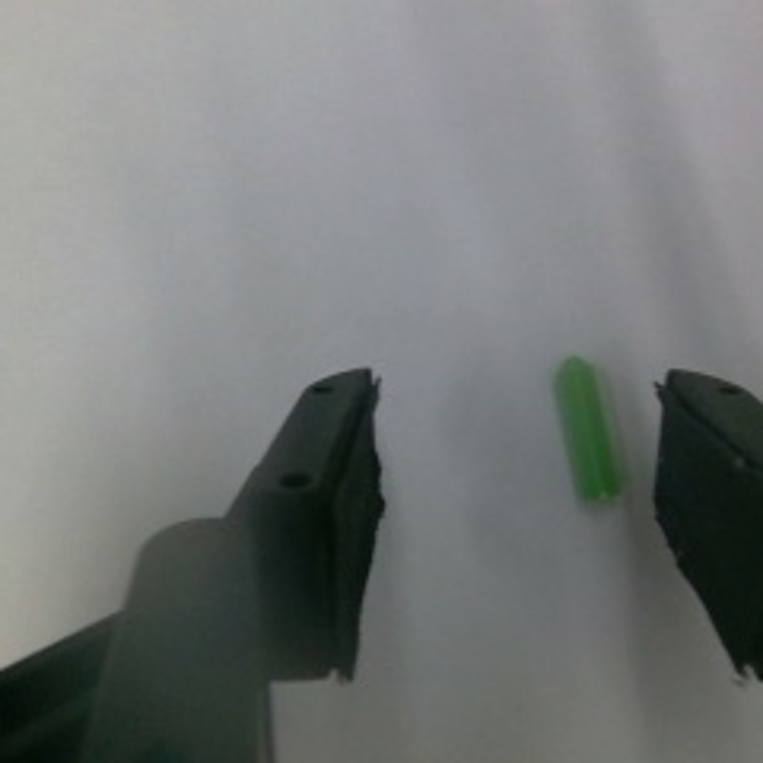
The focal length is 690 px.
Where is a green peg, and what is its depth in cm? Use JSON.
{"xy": [589, 430], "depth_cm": 12.1}
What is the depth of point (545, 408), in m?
0.124
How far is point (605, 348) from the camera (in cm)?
12.3
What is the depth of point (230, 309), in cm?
13.1
